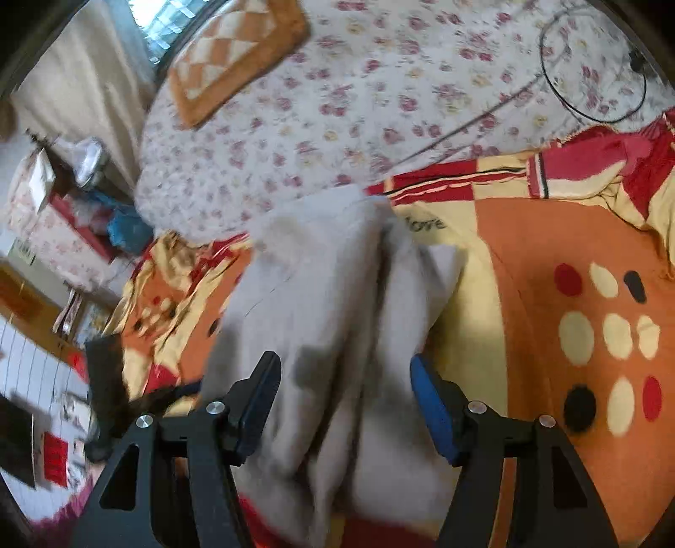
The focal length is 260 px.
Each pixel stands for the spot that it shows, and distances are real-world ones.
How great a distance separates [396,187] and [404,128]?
9.5 centimetres

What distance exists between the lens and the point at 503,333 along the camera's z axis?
0.17 m

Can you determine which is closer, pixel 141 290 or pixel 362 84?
pixel 362 84

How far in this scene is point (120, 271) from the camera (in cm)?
110.5

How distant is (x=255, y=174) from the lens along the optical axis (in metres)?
0.48

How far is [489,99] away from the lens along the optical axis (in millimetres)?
248

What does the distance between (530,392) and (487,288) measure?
94 mm

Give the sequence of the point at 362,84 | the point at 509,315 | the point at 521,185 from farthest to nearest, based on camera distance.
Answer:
the point at 362,84 → the point at 521,185 → the point at 509,315

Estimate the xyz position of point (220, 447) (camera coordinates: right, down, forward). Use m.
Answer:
(-0.035, 0.047, 0.058)

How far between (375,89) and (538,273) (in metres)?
0.35

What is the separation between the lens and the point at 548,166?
0.21 m

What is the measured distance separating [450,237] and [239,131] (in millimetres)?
482

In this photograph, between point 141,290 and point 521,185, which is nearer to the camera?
point 521,185

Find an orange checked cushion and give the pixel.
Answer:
(236, 55)

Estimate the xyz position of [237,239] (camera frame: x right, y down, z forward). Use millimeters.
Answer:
(-252, -112, 577)

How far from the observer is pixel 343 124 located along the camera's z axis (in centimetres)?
36.3

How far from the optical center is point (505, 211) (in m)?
0.23

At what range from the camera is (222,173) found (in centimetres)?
52.5

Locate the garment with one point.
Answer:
(329, 304)
